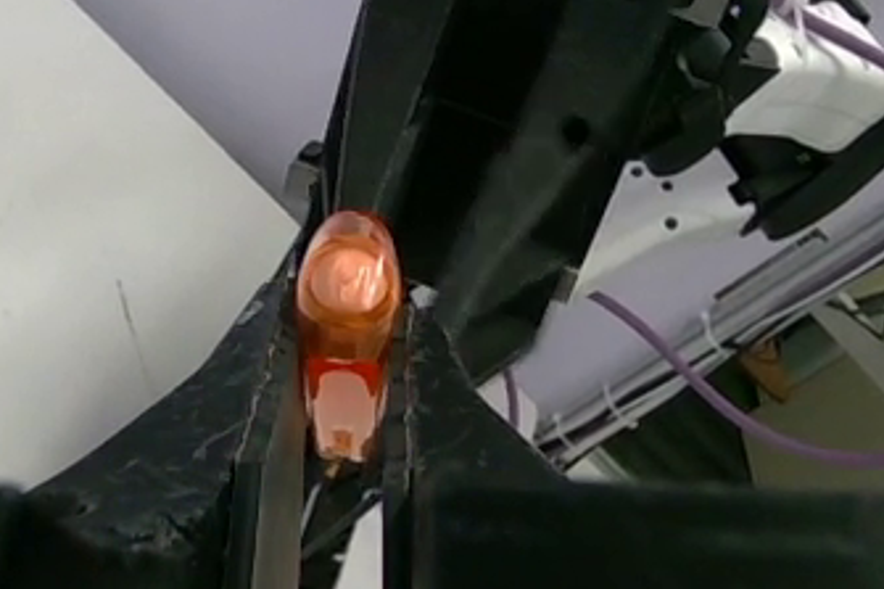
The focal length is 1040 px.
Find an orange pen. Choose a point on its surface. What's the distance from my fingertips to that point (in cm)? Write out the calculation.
Where the fingertips would meet: pixel (350, 321), depth ≈ 14.9 cm
Orange pen: pixel (349, 299), depth ≈ 12.8 cm
Forward = object depth − fingertip depth = 12.8 − 14.9 = -2.1 cm
Right of the fingertips ≈ 0.1 cm
Down from the fingertips ≈ -0.5 cm
Distance = √(forward² + right² + down²) = √((-2.1)² + 0.1² + (-0.5)²) = 2.2 cm
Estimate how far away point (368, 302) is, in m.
0.129
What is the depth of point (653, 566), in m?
0.033
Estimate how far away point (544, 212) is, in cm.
21.8
